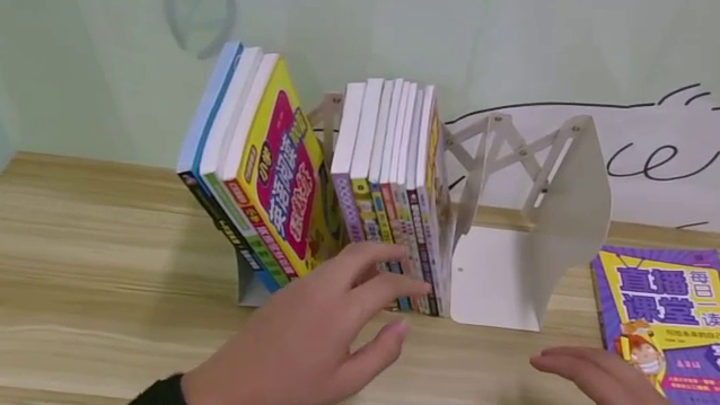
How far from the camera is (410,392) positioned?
1.649 ft

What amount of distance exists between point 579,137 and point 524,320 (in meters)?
0.214

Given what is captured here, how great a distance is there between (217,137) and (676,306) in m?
0.503

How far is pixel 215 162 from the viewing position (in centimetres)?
37.9

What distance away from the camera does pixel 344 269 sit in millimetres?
347

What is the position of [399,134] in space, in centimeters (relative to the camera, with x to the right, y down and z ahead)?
(3.3, -6.1, 45.4)

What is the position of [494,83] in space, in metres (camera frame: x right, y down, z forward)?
(0.131, -0.128, 0.536)

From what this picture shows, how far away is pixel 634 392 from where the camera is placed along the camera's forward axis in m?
0.353

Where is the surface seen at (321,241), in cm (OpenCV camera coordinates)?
(-3.6, 4.2, 53.7)

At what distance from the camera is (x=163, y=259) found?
57.4cm

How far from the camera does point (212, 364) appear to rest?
1.090 ft

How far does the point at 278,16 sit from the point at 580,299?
436 millimetres

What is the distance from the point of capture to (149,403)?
0.311 meters

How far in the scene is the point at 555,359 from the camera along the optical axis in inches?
15.34

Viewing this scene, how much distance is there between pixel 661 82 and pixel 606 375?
329 millimetres

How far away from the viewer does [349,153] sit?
432mm
